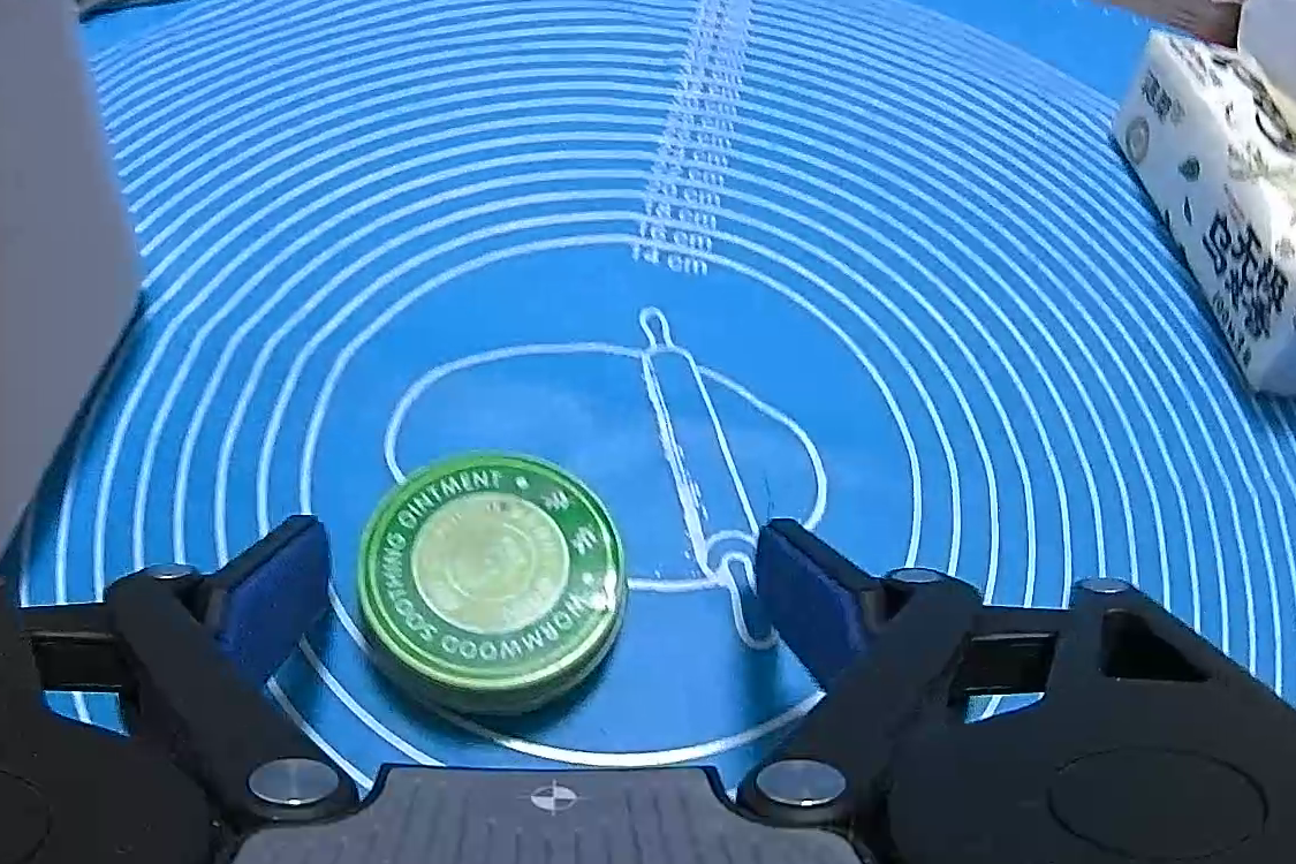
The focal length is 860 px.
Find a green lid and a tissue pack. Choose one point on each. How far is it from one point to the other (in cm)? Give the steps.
Green lid: pixel (491, 562), depth ~ 14.6 cm
Tissue pack: pixel (1240, 177), depth ~ 19.7 cm
Difference across the image ~ 23.7 cm
Depth difference = 19.7 - 14.6 = 5.1 cm
Distance = sqrt(difference across the image**2 + depth difference**2) = sqrt(23.7**2 + 5.1**2) = 24.2 cm
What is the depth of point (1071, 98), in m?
0.30
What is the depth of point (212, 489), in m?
0.18
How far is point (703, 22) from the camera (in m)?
0.32
